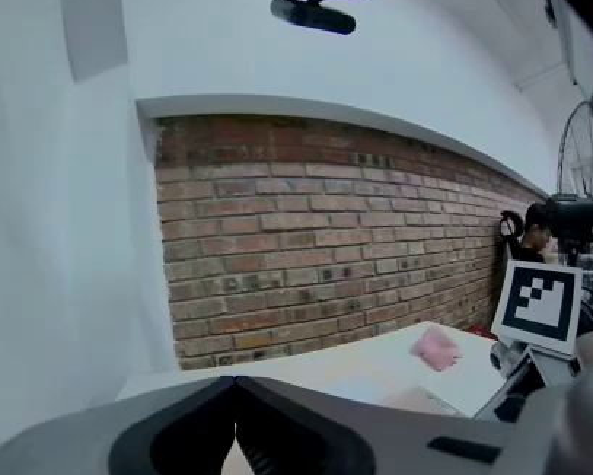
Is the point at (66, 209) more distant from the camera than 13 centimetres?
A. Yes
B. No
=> A. Yes
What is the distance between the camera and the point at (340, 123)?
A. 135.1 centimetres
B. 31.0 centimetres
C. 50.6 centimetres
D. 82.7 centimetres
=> D. 82.7 centimetres
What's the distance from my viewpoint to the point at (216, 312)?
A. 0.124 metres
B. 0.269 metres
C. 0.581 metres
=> C. 0.581 metres
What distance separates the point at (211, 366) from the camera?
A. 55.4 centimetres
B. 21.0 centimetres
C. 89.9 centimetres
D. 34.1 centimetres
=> A. 55.4 centimetres
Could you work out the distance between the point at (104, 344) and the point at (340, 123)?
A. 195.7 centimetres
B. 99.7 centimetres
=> B. 99.7 centimetres
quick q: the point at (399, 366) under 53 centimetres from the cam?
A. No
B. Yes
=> B. Yes
